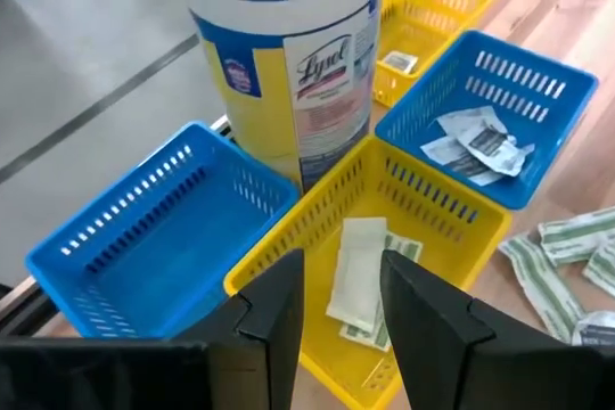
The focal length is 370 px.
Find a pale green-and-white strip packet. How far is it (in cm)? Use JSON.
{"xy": [557, 306], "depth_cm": 25.3}
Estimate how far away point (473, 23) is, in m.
0.340
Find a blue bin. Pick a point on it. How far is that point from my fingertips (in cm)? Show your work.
Where the fingertips would meet: at (347, 273), depth ~ 11.0 cm
Blue bin: at (130, 268), depth ~ 28.8 cm
Ahead = object depth - fingertip depth = 28.8 - 11.0 = 17.8 cm
Right of the fingertips ~ -15.3 cm
Down from the fingertips ~ 2.8 cm
Straight-line distance = sqrt(ahead**2 + right**2 + down**2) = sqrt(17.8**2 + (-15.3)**2 + 2.8**2) = 23.6 cm
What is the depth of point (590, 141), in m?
0.325
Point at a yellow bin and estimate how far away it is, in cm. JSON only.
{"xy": [380, 183], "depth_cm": 29.6}
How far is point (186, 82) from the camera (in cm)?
171.9
